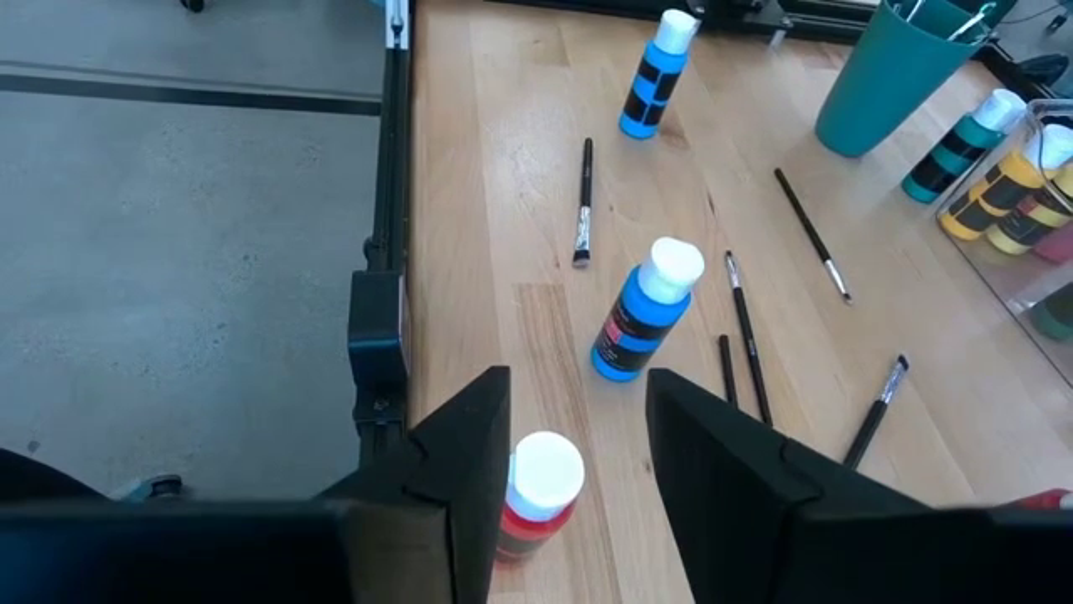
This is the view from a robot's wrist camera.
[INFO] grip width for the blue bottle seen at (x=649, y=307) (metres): 0.030
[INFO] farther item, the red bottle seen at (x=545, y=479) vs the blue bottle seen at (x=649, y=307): blue bottle
